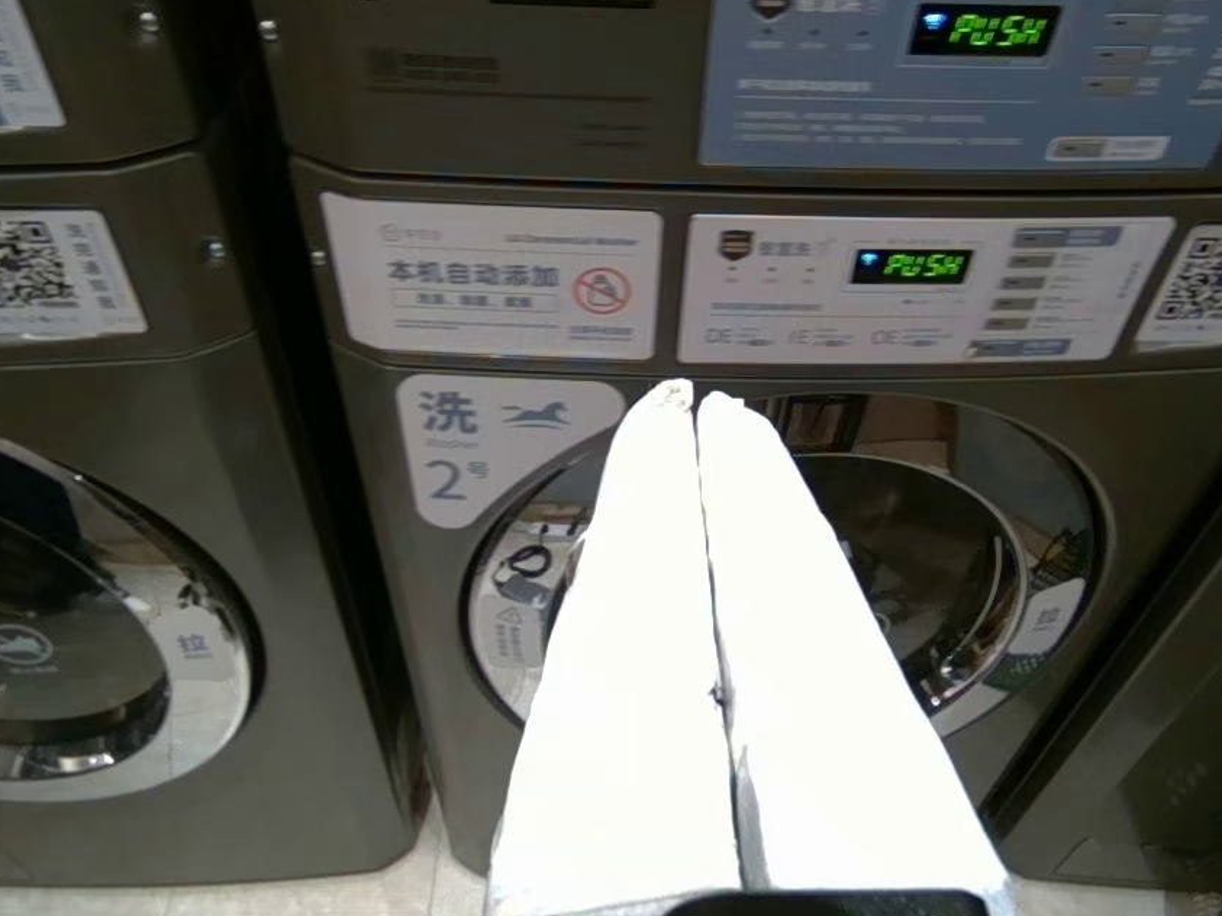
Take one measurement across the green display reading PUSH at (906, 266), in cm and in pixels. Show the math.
Real size ≈ 6.9 cm
Endpoints: (854, 266), (969, 268)
Size in pixels = √((969 - 854)² + (268 - 266)²) = 115 px
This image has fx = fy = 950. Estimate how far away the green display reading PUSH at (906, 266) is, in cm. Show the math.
Depth = focal length · real size / size in pixels = 950 · 6.9 / 115 = 57.0 cm
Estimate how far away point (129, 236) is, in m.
0.55
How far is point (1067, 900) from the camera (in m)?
1.23
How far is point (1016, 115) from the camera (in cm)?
48.7
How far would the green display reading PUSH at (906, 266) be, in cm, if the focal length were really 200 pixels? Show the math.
Depth = focal length · real size / size in pixels = 200 · 6.9 / 115 = 12.0 cm
